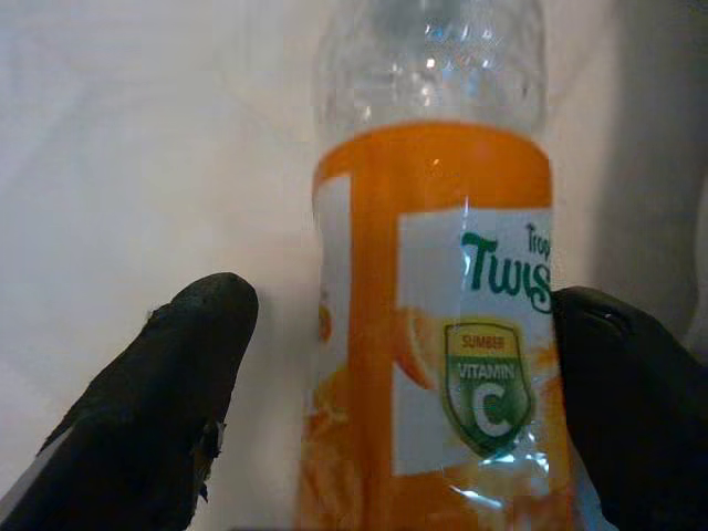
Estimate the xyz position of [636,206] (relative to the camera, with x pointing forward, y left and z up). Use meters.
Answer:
(0.124, -0.077, 0.016)

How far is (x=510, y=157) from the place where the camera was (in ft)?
0.259

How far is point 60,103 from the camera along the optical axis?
159 millimetres

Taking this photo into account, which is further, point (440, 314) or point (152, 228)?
point (152, 228)

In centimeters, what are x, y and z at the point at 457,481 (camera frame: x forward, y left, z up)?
(6.7, -1.5, -3.2)

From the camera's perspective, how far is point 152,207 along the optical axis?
0.141m

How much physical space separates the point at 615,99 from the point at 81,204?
16.9 cm

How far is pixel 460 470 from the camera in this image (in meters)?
0.067

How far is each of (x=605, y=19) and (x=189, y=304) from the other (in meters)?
0.146

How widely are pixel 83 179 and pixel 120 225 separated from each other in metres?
0.024

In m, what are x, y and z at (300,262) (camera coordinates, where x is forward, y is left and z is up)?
(0.128, 0.016, 0.001)

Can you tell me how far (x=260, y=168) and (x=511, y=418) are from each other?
103 mm

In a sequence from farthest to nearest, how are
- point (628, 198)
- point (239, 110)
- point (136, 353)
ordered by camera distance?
point (239, 110), point (628, 198), point (136, 353)

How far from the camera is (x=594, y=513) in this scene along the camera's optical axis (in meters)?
0.080

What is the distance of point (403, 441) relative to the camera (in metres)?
0.069

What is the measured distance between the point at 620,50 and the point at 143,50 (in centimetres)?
15.7

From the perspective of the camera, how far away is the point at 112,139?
0.152 m

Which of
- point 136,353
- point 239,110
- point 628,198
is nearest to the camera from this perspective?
point 136,353

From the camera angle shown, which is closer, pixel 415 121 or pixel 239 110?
pixel 415 121

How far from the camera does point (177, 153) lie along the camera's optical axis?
146mm

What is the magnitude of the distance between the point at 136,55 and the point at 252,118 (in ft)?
0.177

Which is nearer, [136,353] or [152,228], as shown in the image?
[136,353]

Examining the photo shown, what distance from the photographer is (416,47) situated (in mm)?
89
